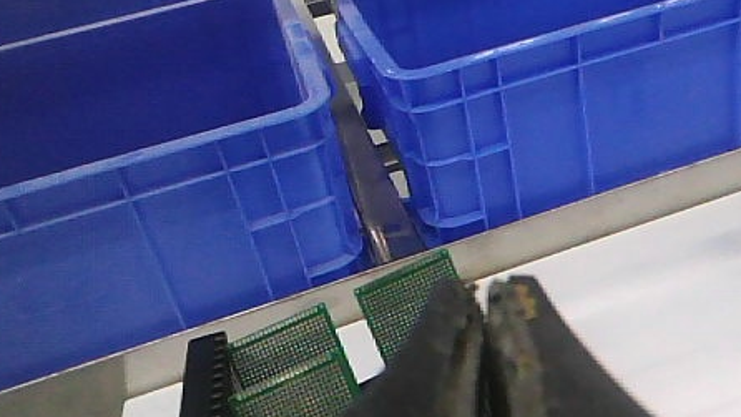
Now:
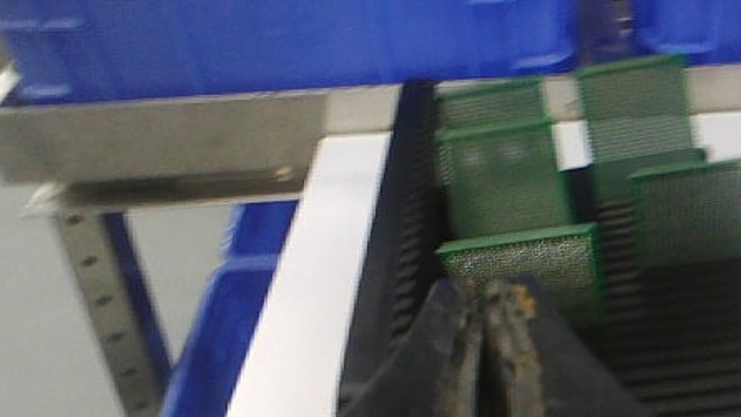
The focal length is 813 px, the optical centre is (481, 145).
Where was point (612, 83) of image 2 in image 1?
[395, 290]
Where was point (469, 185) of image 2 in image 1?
out of view
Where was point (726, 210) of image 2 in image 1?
hidden
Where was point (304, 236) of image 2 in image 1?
out of view
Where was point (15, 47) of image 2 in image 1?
out of view
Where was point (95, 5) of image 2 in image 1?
out of view
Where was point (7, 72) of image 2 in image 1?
out of view
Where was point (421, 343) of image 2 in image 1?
on the gripper
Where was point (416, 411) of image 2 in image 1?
on the gripper
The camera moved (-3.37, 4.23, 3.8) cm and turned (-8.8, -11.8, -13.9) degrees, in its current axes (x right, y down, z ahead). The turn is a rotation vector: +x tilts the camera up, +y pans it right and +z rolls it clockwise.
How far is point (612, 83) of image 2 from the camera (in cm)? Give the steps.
Same point in image 1: (395, 290)
Lens distortion: small
With the camera's turn undone = (395, 290) rotated by (8.8, 11.8, 13.9) degrees = (545, 160)
Shift in y = 160 - 83 = 77 px
Pixels from centre = 160 - 145 = 15 px
Depth = (focal length * move down - pixels from centre * move ahead) / shift = (813 * 4.23 - 15 * 3.8) / 77 = (3438.99 - 57) / 77 = 3381.99 / 77 = 43.9 cm
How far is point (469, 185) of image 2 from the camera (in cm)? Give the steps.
Same point in image 1: out of view, so can't triangulate
Depth by eye: about 40.8 cm
